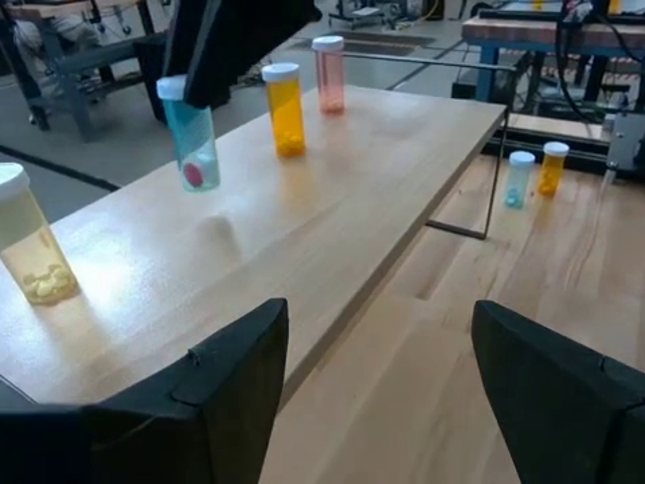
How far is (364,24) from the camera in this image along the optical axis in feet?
16.906

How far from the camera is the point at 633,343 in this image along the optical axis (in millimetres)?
333

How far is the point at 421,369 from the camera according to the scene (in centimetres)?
33.5

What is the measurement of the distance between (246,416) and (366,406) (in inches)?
10.22

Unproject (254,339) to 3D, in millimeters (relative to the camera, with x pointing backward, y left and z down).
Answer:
(-80, 12, 18)

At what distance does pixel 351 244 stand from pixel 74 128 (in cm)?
381.8

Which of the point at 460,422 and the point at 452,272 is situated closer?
the point at 460,422

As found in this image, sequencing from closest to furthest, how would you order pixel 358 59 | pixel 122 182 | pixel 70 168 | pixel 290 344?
pixel 290 344, pixel 122 182, pixel 70 168, pixel 358 59

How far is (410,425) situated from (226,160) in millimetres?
232

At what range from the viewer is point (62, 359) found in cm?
18.1

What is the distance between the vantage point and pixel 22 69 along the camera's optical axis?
333.6 cm

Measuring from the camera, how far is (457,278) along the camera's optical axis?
1.364ft

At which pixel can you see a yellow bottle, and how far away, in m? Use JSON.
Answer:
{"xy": [15, 231], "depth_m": 0.193}

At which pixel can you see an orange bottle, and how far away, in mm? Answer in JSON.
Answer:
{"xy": [281, 108], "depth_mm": 313}

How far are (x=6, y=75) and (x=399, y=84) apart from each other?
11.483ft

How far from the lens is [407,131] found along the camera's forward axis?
352 mm

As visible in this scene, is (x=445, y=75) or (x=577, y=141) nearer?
(x=577, y=141)

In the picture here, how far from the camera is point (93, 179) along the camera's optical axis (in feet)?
8.787

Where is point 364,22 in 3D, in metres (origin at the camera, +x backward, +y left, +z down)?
(-5.187, -0.512, -2.630)
